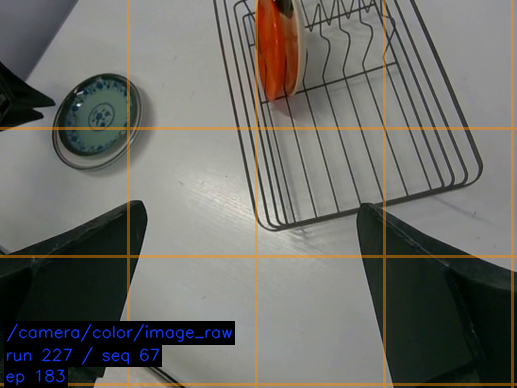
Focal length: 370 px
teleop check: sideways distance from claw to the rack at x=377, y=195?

right: 15.9 cm

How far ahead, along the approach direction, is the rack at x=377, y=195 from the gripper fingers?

20.9 cm

